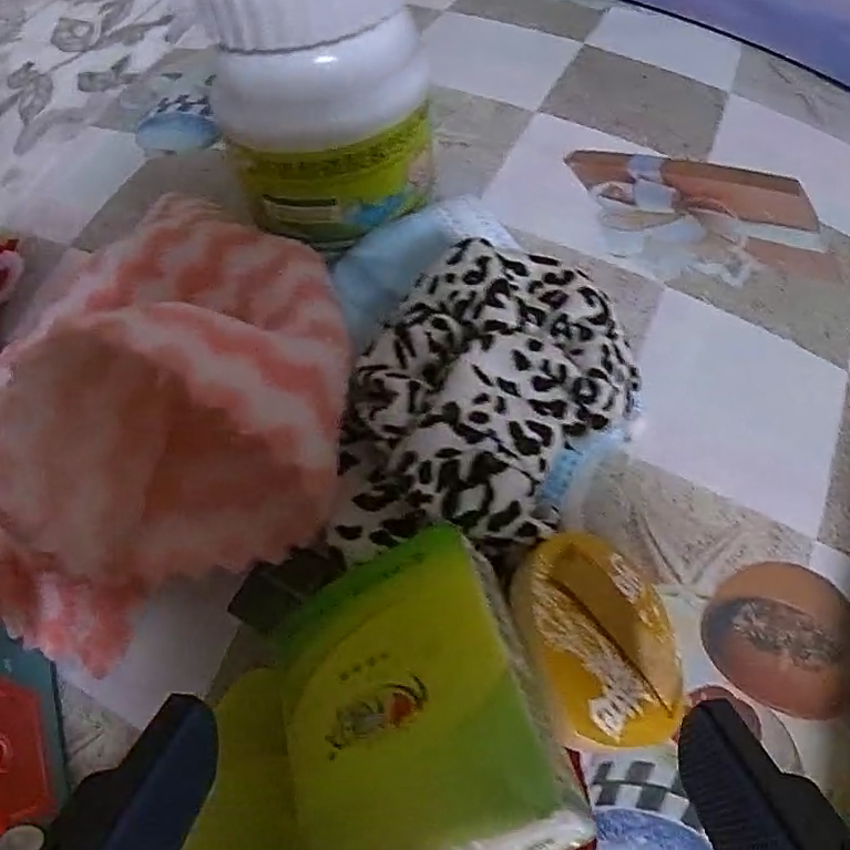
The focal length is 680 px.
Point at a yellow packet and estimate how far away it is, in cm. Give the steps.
Pixel: (597, 633)
Opposite edges: (557, 533), (643, 748)
Size in pixels = sqrt((643 - 557)^2 + (748 - 533)^2) = 232 px
True size ≈ 5.0 cm
Depth = focal length * true size / size in pixels = 680 * 5.0 / 232 = 14.7 cm
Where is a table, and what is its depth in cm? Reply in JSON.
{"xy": [797, 156], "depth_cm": 21.9}
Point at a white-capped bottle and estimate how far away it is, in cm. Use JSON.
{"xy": [320, 68], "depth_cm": 12.9}
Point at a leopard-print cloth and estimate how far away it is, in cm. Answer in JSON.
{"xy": [487, 400], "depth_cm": 13.7}
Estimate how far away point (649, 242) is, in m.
0.205
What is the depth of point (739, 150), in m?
0.220
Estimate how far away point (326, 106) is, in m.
0.138
